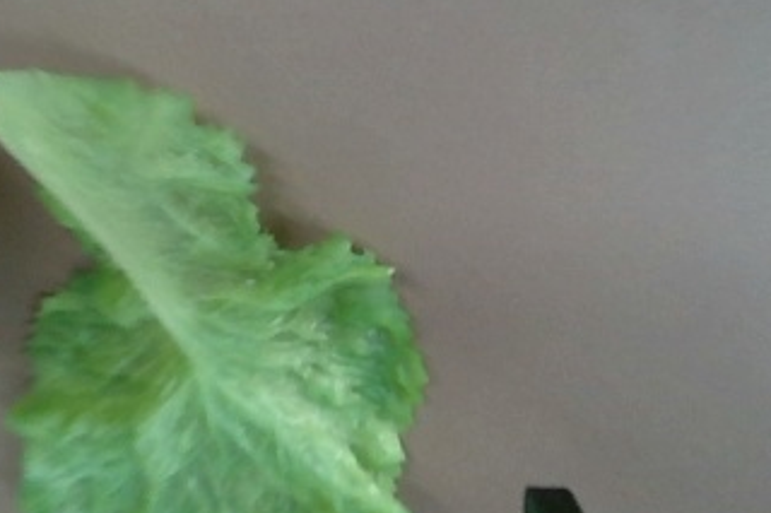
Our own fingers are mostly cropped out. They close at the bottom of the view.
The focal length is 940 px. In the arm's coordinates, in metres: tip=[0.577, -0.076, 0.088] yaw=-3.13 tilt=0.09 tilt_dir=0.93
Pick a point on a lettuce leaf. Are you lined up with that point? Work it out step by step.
Lettuce leaf: at (213, 415)
Spot straight below the gripper: (291, 340)
Error right in the picture ≈ -0.020 m
Error up in the picture ≈ -0.019 m
Picture right, in the arm's axes = (cos(yaw), sin(yaw)) = (cos(-3.13), sin(-3.13)) = (-1.000, -0.012)
Picture up, in the arm's axes = (-sin(yaw), cos(yaw)) = (0.012, -1.000)
Move = error right × picture right + error up × picture up = -0.020 × (-1.000, -0.012) + (-0.019) × (0.012, -1.000) = (0.020, 0.019) m
Goal = tip + move = (0.577, -0.076) + (0.020, 0.019) = (0.597, -0.057) m
Length of the move = √(0.020² + 0.019²) = 0.028 m
Lined up (within 0.02 m)? 0.028 ≥ 0.02, so no
